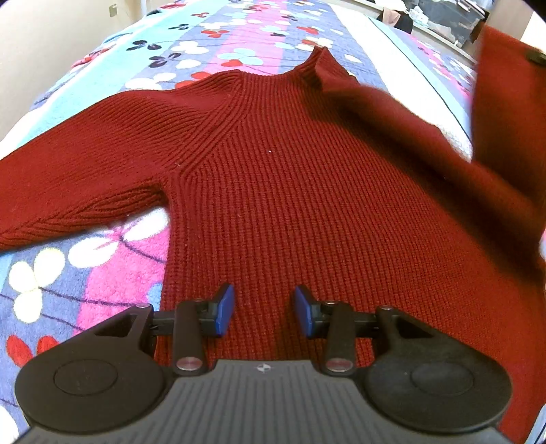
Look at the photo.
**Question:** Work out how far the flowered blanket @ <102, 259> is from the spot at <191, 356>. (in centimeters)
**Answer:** About 14.1 cm, straight-line.

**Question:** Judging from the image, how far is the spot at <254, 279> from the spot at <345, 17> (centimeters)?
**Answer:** My estimate is 108.0 cm.

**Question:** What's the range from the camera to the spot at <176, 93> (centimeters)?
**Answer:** Maybe 24.9 cm.

